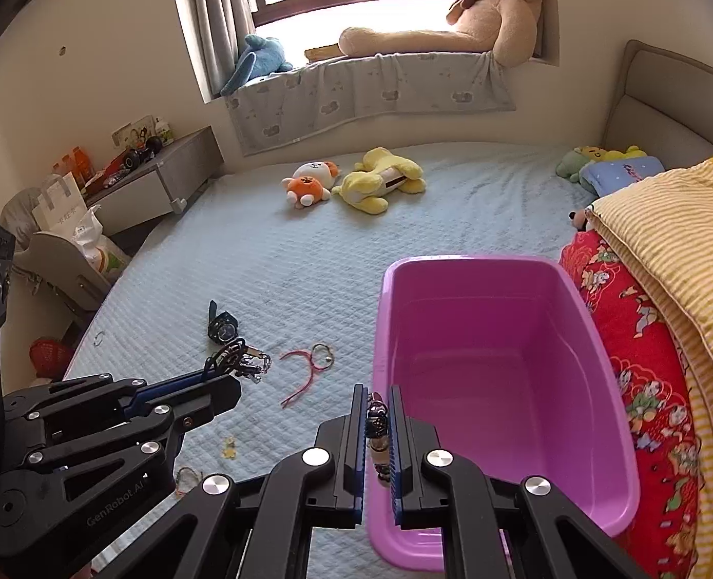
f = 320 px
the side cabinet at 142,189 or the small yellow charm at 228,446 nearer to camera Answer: the small yellow charm
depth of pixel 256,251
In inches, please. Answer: 32.2 in
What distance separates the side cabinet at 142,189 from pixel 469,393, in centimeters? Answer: 121.3 cm
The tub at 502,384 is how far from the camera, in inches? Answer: 17.7 in
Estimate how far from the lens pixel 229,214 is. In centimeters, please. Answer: 101.2 cm
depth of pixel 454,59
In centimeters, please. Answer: 92.6 cm
